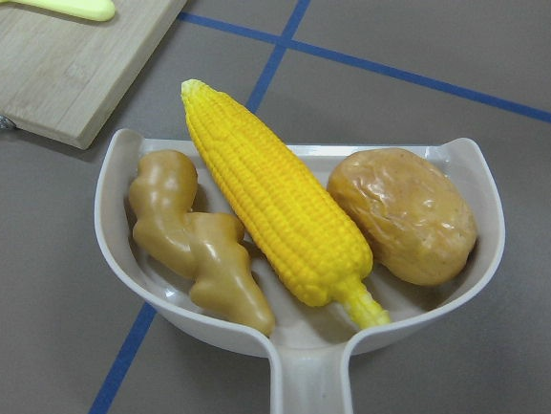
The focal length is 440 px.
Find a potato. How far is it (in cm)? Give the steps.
Location: (413, 215)
Edge pixels: (366, 151), (453, 278)
Apparent size = √((453 − 366)² + (278 − 151)²) = 154 px
Physical size ≈ 8.1 cm
Depth = focal length × physical size / apparent size = 440 × 8.1 / 154 = 23.1 cm
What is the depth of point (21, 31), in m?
0.356
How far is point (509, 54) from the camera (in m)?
0.370
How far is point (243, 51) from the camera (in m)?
0.370
